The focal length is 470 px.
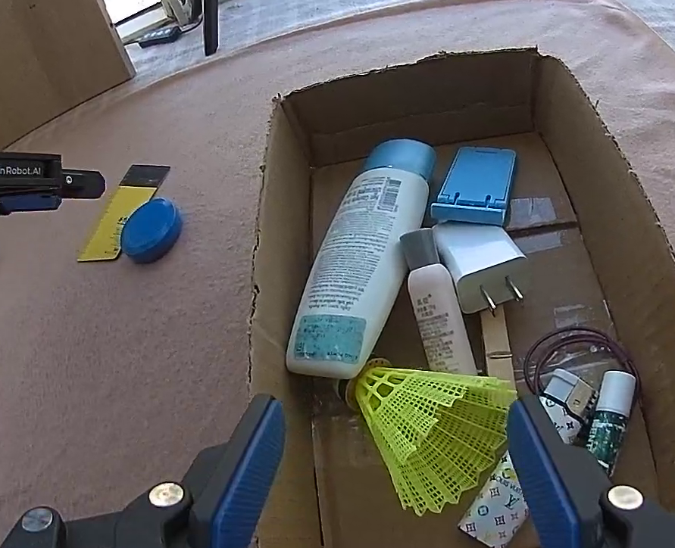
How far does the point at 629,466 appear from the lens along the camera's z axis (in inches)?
6.40

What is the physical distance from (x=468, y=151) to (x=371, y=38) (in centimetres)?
19.3

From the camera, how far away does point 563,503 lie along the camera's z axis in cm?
6.8

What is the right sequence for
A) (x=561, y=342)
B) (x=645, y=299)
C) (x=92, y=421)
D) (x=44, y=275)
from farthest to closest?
(x=44, y=275) → (x=92, y=421) → (x=561, y=342) → (x=645, y=299)

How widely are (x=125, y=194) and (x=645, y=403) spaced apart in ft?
1.27

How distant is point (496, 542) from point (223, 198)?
0.27m

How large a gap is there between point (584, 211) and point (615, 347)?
0.08m

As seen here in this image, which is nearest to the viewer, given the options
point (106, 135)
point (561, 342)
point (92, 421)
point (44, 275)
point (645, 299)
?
point (645, 299)

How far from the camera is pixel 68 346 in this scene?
0.969 ft

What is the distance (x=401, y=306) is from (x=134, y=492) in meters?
0.18

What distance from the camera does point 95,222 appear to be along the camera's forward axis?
0.35 metres

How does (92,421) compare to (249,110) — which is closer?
(92,421)

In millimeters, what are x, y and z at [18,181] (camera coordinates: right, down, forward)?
(-171, -49, 204)

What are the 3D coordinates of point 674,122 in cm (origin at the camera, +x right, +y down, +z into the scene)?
(23.5, -11.1, 25.6)

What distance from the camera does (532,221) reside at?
9.41 inches

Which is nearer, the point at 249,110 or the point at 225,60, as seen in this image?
the point at 249,110

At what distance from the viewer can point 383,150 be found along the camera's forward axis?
0.836 ft

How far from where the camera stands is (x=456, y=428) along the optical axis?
0.16 meters

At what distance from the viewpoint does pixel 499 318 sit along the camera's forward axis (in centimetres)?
20.6

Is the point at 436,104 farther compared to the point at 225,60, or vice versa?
the point at 225,60

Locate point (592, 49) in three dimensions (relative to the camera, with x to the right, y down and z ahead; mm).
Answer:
(206, -191, 315)

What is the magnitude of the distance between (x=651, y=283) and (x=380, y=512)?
0.15 meters

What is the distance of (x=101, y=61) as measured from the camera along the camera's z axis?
0.47 meters
